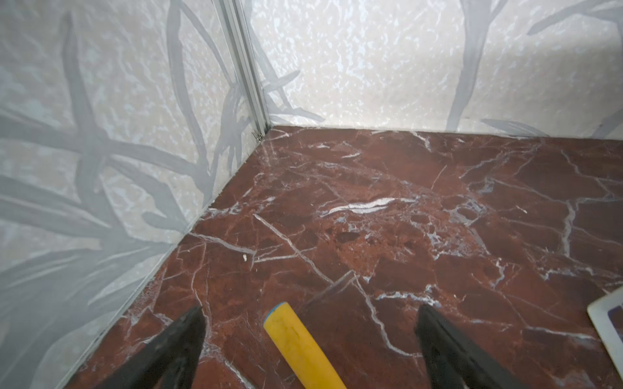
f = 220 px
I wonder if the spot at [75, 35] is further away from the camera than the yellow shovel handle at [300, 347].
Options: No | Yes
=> Yes
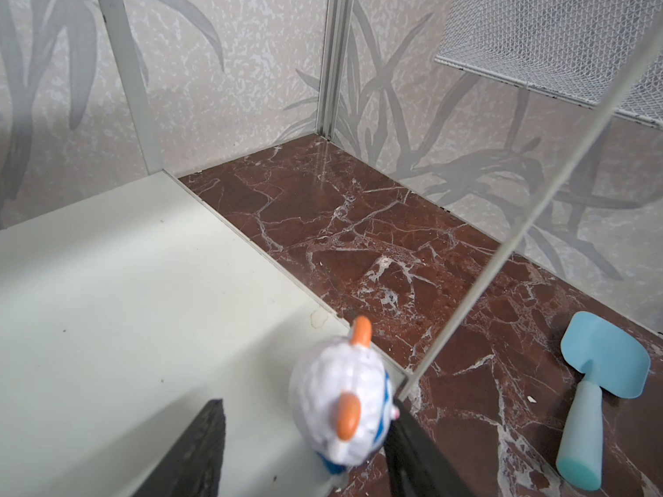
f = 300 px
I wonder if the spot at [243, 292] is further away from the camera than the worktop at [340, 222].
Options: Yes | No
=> No
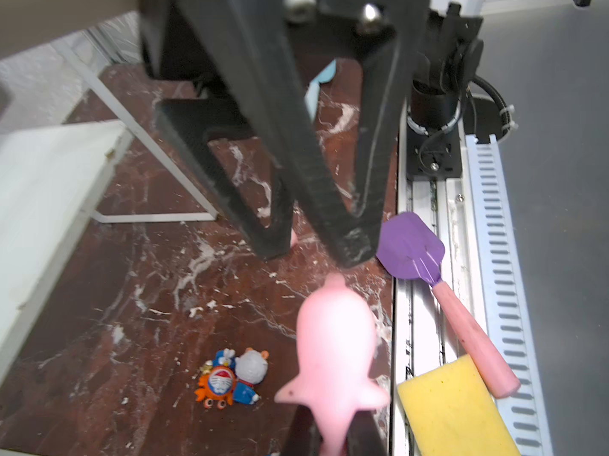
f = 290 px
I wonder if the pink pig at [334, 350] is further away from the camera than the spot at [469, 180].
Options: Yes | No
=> No
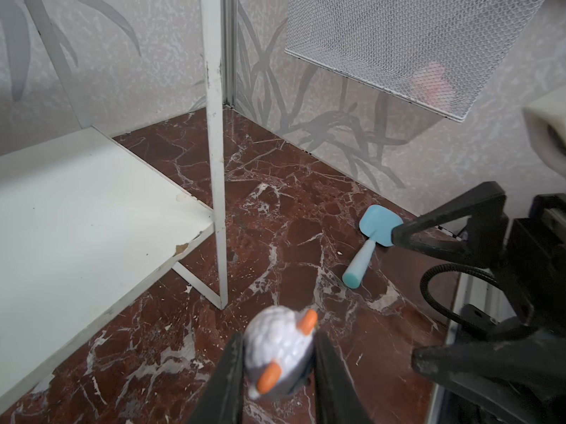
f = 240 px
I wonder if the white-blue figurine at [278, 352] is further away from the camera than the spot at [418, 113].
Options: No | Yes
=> No
